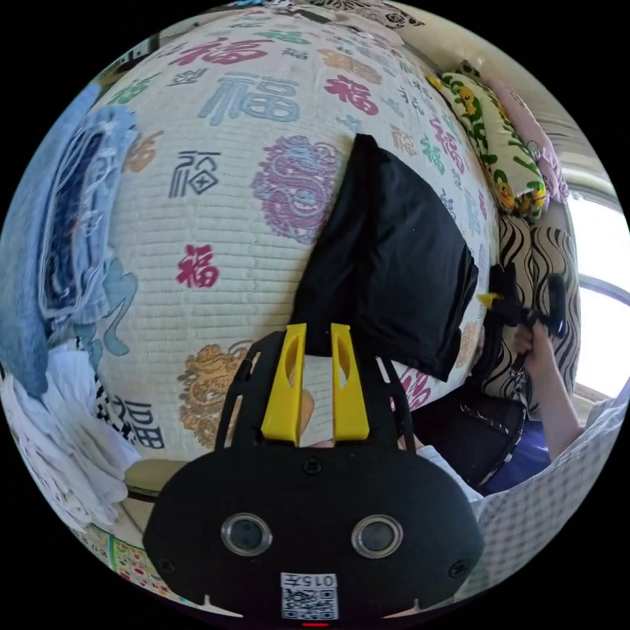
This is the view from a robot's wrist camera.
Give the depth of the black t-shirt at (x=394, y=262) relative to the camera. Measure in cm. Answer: 28.7 cm
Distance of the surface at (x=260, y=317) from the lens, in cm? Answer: 24.0 cm
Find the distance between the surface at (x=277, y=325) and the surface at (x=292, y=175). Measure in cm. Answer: 21.8 cm
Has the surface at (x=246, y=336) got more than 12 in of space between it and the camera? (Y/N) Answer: N
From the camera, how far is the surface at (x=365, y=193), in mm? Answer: 250 mm
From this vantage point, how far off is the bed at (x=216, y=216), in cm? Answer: 18.6 cm
